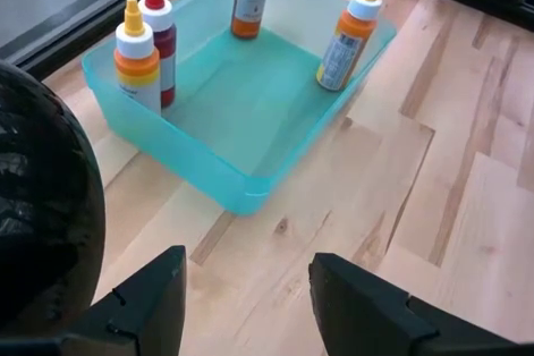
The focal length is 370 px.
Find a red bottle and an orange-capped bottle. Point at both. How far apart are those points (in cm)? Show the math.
Red bottle: pixel (153, 15), depth: about 27.9 cm
Orange-capped bottle: pixel (357, 20), depth: about 33.1 cm
Gap in the image plane: about 17.8 cm
Depth gap = 33.1 - 27.9 = 5.2 cm
Straight-line distance = sqrt(gap in the image plane^2 + depth gap^2) = sqrt(17.8^2 + 5.2^2) = 18.5 cm
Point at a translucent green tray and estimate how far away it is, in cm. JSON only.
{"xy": [249, 115], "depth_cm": 36.8}
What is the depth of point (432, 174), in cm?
35.2
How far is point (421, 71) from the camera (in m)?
0.431
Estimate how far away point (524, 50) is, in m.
0.475
